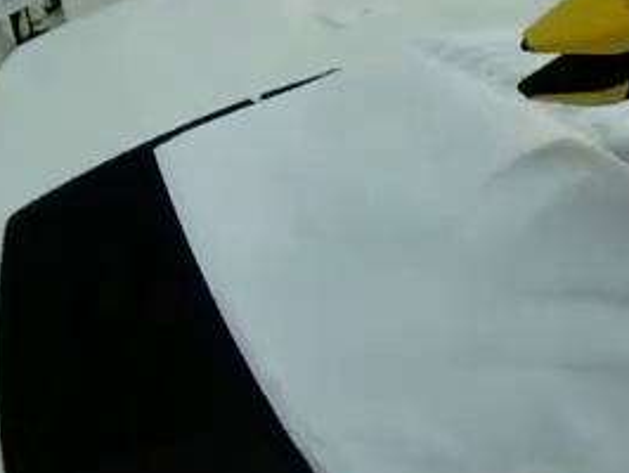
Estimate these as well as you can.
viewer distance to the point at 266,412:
0.15 metres
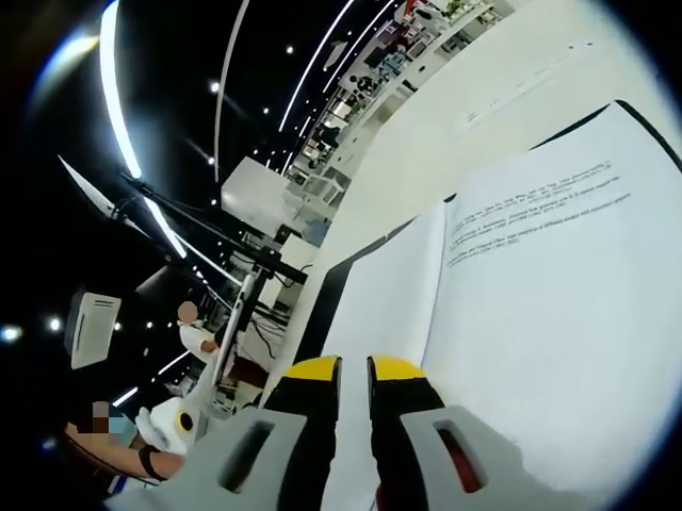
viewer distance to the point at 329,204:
3.42 metres
